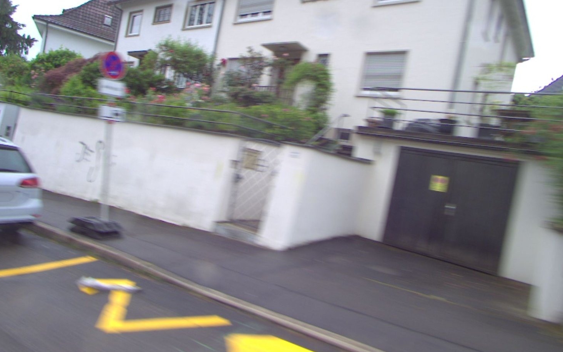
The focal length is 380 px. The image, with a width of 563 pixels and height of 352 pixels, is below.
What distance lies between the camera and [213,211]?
7479 mm

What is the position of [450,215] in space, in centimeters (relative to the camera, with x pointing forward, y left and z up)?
(777, -338, -76)

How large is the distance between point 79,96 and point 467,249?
36.9ft

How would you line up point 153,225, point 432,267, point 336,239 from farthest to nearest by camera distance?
point 336,239, point 153,225, point 432,267

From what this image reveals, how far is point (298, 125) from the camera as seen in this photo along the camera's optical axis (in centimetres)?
935

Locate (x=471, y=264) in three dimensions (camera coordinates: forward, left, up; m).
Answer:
(7.47, -3.64, -1.63)

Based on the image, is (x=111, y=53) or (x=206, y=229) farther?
(x=206, y=229)

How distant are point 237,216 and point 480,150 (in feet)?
16.3

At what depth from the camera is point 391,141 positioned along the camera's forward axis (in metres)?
8.57

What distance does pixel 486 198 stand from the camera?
7454 mm

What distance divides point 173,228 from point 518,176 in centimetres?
663

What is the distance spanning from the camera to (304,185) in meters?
6.71

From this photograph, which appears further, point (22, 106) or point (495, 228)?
point (22, 106)

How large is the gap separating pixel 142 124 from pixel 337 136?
668 centimetres

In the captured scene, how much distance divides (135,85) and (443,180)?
34.7 ft

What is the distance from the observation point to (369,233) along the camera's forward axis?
28.5ft

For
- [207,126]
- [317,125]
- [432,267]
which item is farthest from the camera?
[317,125]

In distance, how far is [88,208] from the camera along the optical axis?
27.3 feet

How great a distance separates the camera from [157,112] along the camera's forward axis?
9837 mm

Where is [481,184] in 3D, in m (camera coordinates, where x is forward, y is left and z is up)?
(7.54, -3.86, -0.16)

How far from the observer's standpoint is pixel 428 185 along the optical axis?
805 centimetres

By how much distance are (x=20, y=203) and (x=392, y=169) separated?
7.01 metres

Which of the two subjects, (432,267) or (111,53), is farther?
(432,267)
